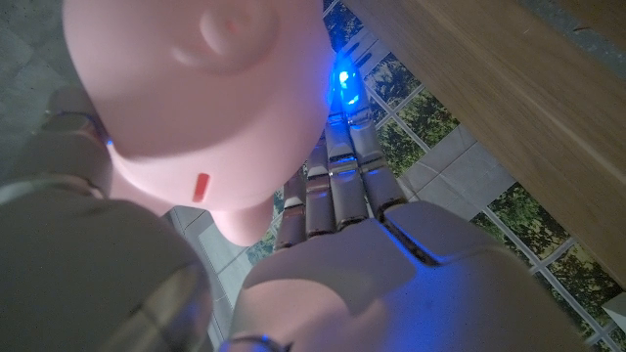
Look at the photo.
Of the spot at pixel (558, 99) and the spot at pixel (469, 185), the one in front from the camera's view is the spot at pixel (558, 99).
Of the spot at pixel (553, 223) and the spot at pixel (217, 271), the one in front from the camera's view is the spot at pixel (553, 223).
Of the spot at pixel (442, 190) and the spot at pixel (372, 101), the one in front from the camera's view is the spot at pixel (442, 190).
Between the spot at pixel (217, 271) and the spot at pixel (558, 99), the distance is 28.0 inches.
In camera coordinates, the spot at pixel (413, 95) has a depth of 20.1 inches.
The real-world distance between the spot at pixel (553, 223) and the spot at pixel (469, 185) is approximately 5.7 inches.
